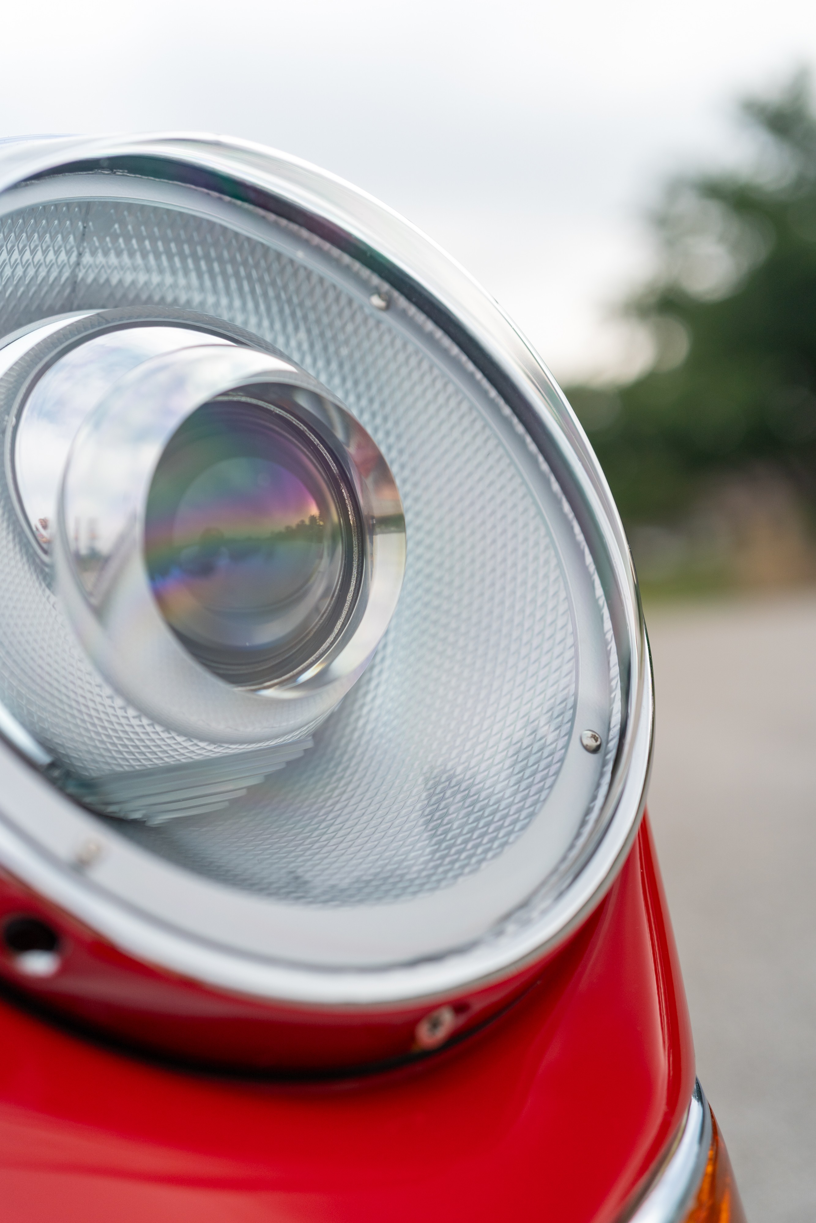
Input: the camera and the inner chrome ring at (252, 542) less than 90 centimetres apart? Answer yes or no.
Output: yes
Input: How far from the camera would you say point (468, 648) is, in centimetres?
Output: 39.9 centimetres.
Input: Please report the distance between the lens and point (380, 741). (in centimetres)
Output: Maybe 39.0 centimetres.
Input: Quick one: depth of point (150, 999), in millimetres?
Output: The camera is 301 millimetres from point (150, 999).
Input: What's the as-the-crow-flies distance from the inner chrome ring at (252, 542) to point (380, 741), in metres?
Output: About 0.068 metres, straight-line.
